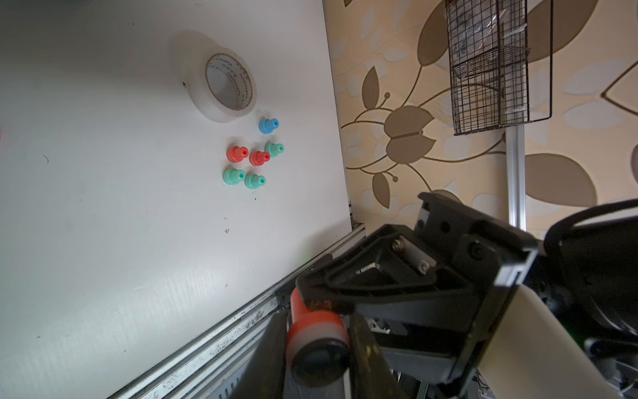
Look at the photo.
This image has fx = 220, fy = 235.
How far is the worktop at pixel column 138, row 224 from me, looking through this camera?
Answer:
29.4 centimetres
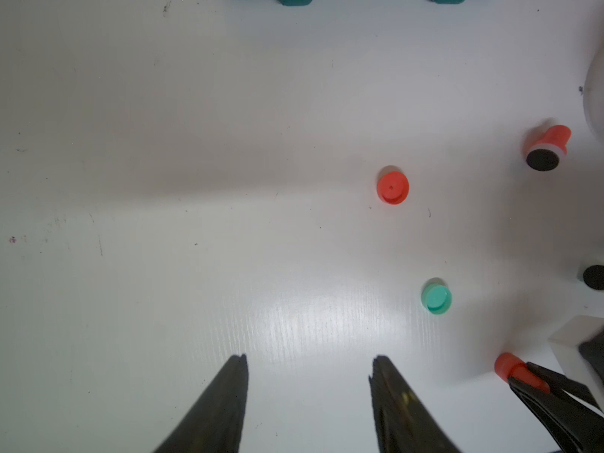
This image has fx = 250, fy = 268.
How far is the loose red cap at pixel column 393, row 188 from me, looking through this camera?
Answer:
21.6 centimetres
